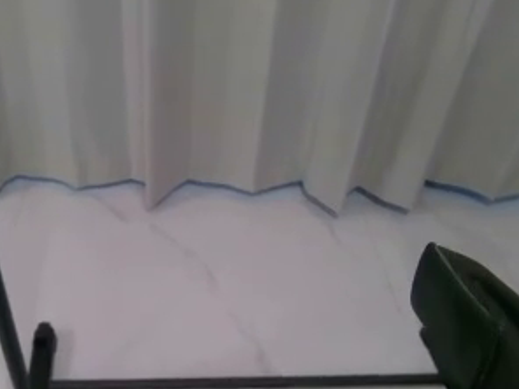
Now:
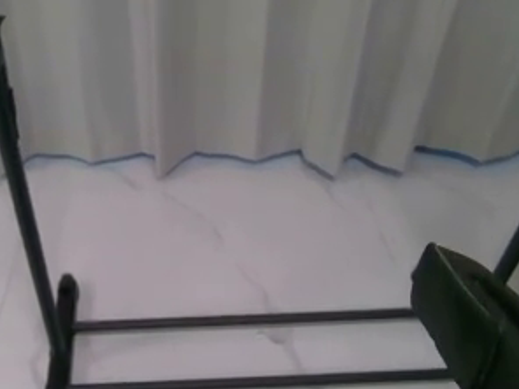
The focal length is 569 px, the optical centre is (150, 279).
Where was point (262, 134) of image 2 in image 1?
[261, 161]
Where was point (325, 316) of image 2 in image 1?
[327, 379]
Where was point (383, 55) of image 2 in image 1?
[397, 87]
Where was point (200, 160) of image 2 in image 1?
[193, 189]
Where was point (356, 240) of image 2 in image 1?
[362, 289]
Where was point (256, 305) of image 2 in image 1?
[252, 363]
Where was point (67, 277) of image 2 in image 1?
[44, 326]
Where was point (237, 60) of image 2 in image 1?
[238, 86]
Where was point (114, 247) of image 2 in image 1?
[98, 289]
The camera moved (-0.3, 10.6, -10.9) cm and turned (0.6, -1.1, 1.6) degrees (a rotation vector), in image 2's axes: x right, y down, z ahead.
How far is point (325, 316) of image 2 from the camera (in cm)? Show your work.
Same point in image 1: (327, 379)
Lens distortion: small
With the camera's turn undone = (327, 379) rotated by (-0.6, 1.1, -1.6) degrees = (342, 381)
Parallax in y = 381 - 316 = 65 px
Pixels from centre = 381 - 279 = 102 px
Depth = (focal length * move down - pixels from centre * move ahead) / parallax = (569 * 10.6 - 102 * (-10.9)) / 65 = (6031.4 - (-1111.8)) / 65 = 7143.2 / 65 = 109.9 cm
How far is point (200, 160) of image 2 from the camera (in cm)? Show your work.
Same point in image 1: (193, 189)
Lens distortion: small
With the camera's turn undone = (193, 189) rotated by (-0.6, 1.1, -1.6) degrees = (201, 194)
Parallax in y = 194 - 160 = 34 px
Pixels from centre = 194 - 279 = -85 px
Depth = (focal length * move down - pixels from centre * move ahead) / parallax = (569 * 10.6 - (-85) * (-10.9)) / 34 = (6031.4 - 926.5) / 34 = 5104.9 / 34 = 150.1 cm
